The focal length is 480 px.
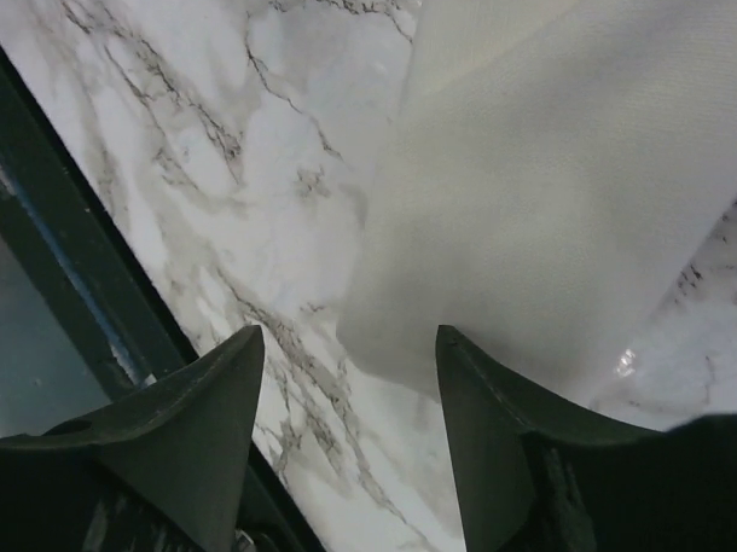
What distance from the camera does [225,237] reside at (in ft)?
0.731

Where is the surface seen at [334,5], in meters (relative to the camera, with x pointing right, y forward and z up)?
(-0.011, 0.149, 0.086)

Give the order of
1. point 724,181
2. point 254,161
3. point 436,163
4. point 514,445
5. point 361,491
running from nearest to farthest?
1. point 514,445
2. point 724,181
3. point 436,163
4. point 254,161
5. point 361,491

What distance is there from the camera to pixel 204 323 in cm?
26.2

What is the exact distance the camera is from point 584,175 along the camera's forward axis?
11.8cm

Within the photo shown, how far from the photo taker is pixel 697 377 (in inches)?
5.46

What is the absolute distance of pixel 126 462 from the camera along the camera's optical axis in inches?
2.56

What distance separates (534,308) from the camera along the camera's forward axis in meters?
0.137

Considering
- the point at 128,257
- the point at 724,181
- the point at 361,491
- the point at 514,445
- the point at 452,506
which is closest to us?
the point at 514,445

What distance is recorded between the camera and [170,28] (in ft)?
0.615

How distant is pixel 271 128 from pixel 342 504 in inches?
8.06

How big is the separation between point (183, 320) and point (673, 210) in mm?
244

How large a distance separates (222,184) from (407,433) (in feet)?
0.453

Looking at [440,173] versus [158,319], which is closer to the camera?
[440,173]

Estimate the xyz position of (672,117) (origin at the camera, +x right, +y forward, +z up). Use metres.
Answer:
(0.067, 0.104, 0.035)

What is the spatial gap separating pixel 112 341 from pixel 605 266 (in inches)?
12.47

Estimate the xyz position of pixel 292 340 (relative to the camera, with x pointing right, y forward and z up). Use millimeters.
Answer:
(-36, 228, -31)

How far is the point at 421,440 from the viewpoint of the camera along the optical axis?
0.211 meters

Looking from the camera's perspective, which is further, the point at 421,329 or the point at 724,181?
the point at 421,329

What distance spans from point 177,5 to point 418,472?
223 millimetres

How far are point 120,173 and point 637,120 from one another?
0.237 metres

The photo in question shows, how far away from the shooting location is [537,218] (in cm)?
12.8
